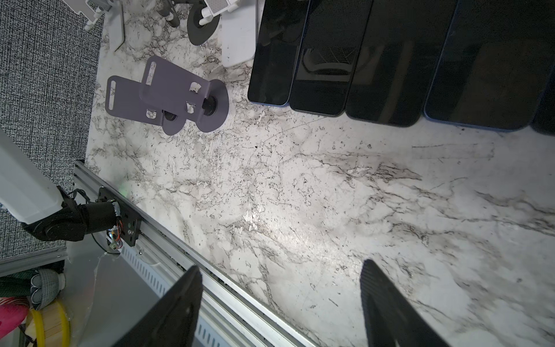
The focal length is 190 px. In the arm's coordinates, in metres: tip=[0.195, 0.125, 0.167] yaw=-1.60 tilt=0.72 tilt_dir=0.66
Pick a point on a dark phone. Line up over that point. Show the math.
Dark phone: at (407, 27)
Spot straight below the gripper: (330, 219)
Error right in the picture ≈ 0.082 m
Error up in the picture ≈ 0.186 m
Picture right, in the arm's axes = (cos(yaw), sin(yaw)) = (cos(-1.60), sin(-1.60)) = (-0.029, -1.000)
Picture up, in the arm's axes = (-sin(yaw), cos(yaw)) = (1.000, -0.029)
Move = error right * picture right + error up * picture up = 0.082 * (-0.029, -1.000) + 0.186 * (1.000, -0.029) = (0.184, -0.087) m
New position = tip + move = (0.195, 0.125) + (0.184, -0.087) = (0.379, 0.038) m
Length of the move = sqrt(0.184^2 + (-0.087)^2) = 0.204 m
Lined up before the move (within 0.02 m)? 0.204 >= 0.02, so no
